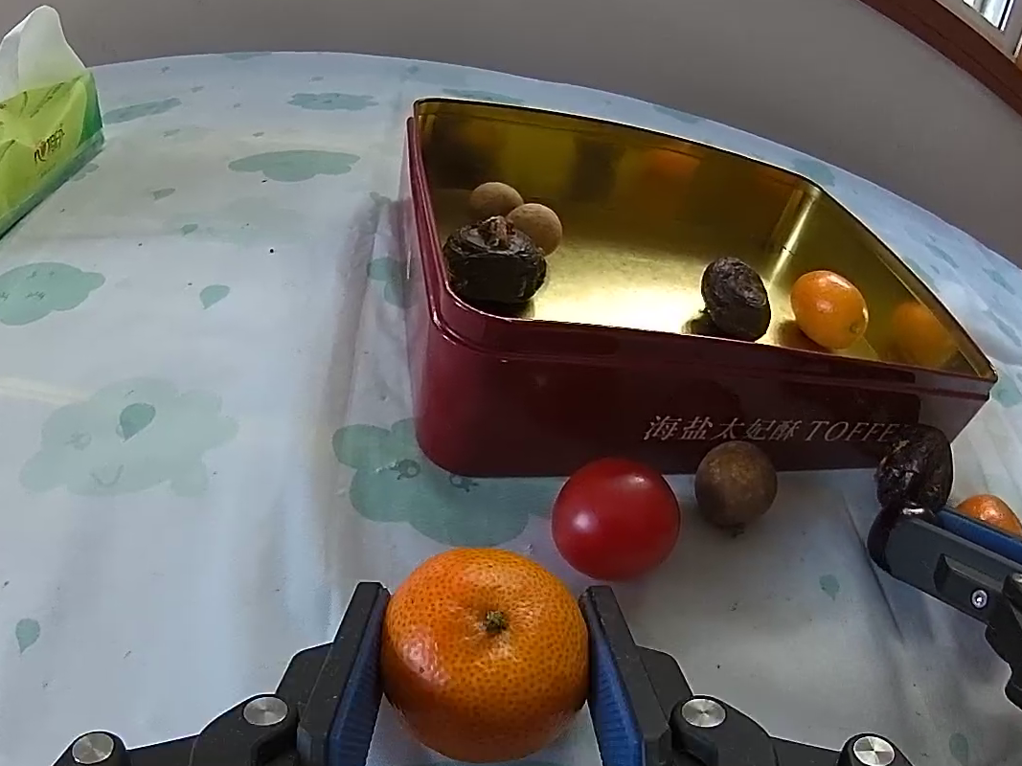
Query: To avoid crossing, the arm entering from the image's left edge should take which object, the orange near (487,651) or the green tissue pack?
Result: The green tissue pack
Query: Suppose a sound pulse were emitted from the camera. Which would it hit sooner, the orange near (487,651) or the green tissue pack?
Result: The orange
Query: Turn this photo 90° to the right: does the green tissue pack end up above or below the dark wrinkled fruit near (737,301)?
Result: Above
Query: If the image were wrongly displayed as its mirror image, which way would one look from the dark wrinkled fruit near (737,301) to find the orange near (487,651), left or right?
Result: Right
